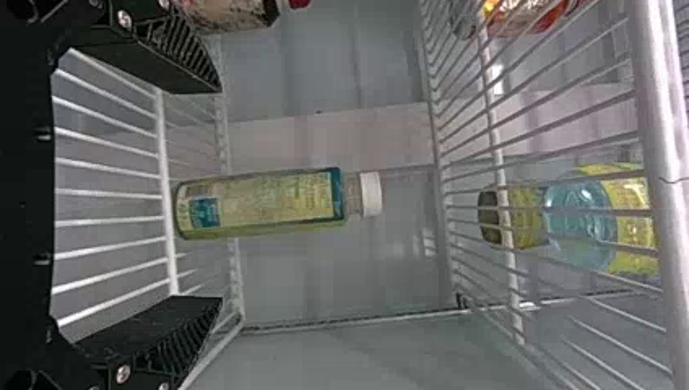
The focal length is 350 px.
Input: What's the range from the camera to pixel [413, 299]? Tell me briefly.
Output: About 46.7 centimeters from the camera.
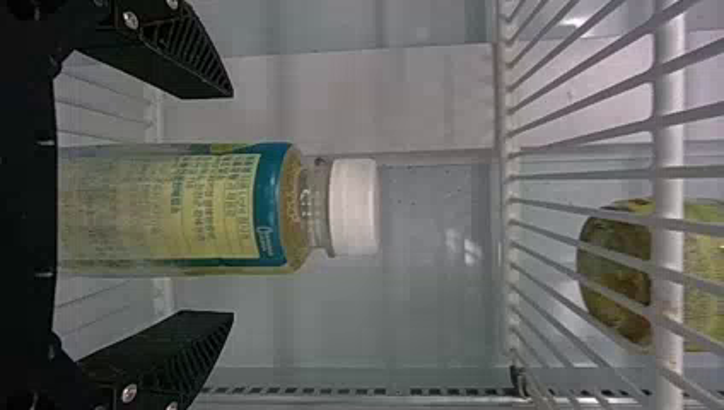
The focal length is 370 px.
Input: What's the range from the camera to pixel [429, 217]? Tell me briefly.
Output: About 31.2 centimeters from the camera.
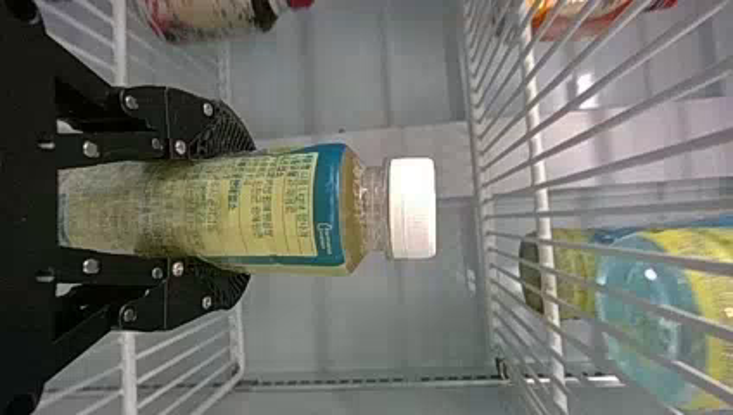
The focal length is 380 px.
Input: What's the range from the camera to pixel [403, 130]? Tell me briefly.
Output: About 42.0 centimeters from the camera.
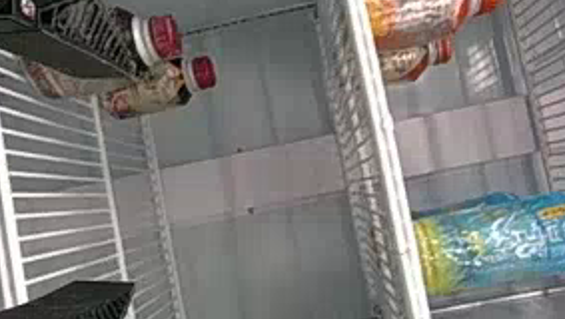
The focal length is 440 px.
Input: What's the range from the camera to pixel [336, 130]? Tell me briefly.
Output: About 64.4 centimeters from the camera.
